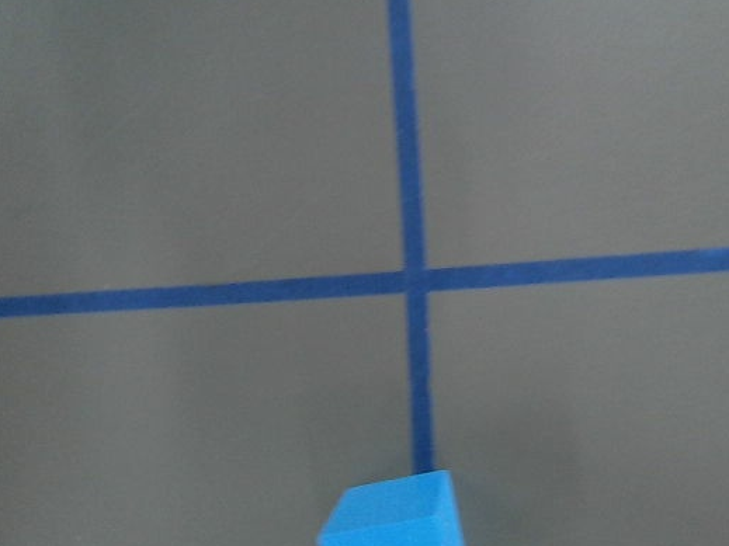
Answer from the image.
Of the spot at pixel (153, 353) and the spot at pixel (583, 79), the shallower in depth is the spot at pixel (583, 79).
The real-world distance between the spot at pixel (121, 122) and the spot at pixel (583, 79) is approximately 0.210 metres.
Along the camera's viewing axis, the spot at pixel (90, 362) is 0.319 metres out.
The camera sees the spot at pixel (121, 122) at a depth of 0.308 metres.
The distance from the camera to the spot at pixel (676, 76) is 0.262 metres.
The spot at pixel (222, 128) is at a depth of 0.299 metres.
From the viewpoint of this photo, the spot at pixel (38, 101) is 0.315 metres away.
